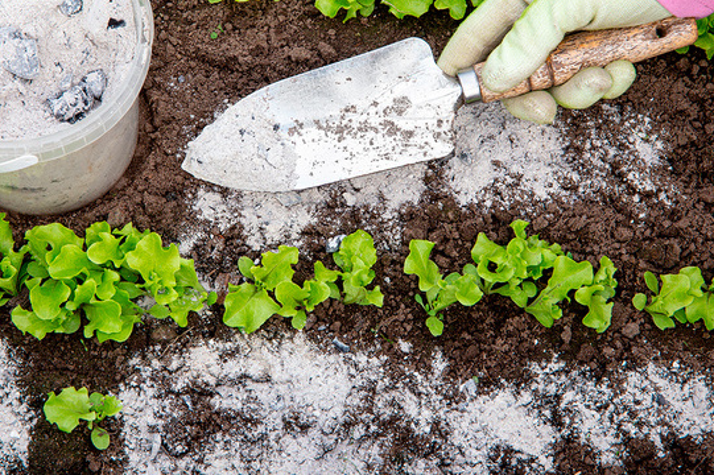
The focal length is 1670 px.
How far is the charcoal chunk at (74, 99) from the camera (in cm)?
90.5
